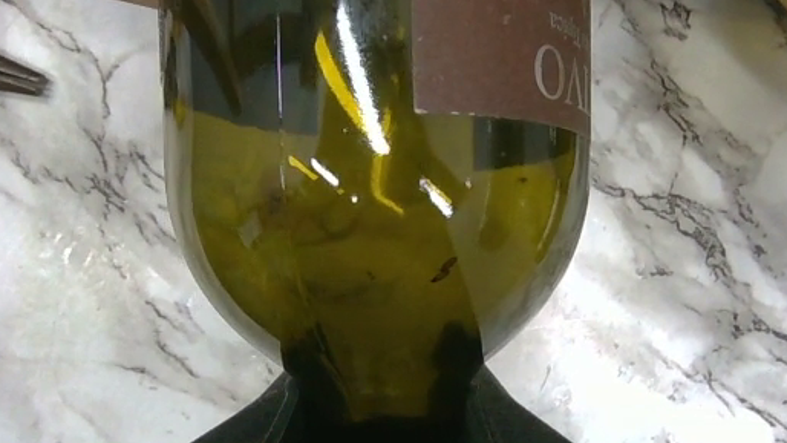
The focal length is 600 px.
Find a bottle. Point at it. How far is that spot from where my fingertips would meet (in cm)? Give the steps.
Where the fingertips would meet: pixel (396, 365), depth ≈ 14.9 cm
Bottle: pixel (375, 74), depth ≈ 9.0 cm
Forward = object depth - fingertip depth = 9.0 - 14.9 = -5.9 cm
Right of the fingertips ≈ -0.1 cm
Down from the fingertips ≈ -5.1 cm
Total distance = √(forward² + right² + down²) = √((-5.9)² + (-0.1)² + (-5.1)²) = 7.8 cm
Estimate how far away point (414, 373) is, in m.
0.106
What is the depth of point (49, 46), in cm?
19.0
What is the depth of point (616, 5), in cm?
20.0
